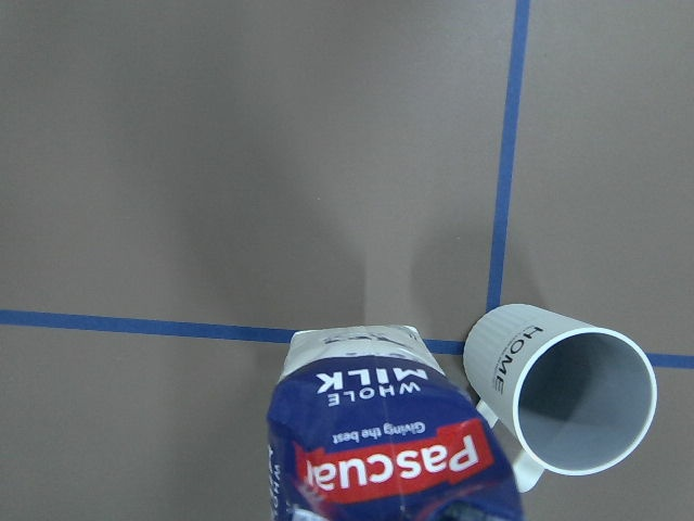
### Checking: how far is the point at [27, 392] from my camera right now? Answer in mm. Answer in JSON.
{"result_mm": 345}

### the depth at the point at [309, 131]? Answer in mm. Answer in JSON.
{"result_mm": 345}

### How distant is the point at [370, 259] from the point at [385, 263]? Answer in mm. Answer in JSON.
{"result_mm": 11}

### What's the depth to the point at [266, 114]? Answer in mm. Answer in JSON.
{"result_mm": 341}

### How distant is the point at [205, 100] from the point at [309, 131]? Answer in mm. Answer in JSON.
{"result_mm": 72}

### Taking depth into account, what's the distance between the point at [612, 484] and the point at [27, 392]? Answer in mm. Answer in JSON.
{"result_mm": 433}

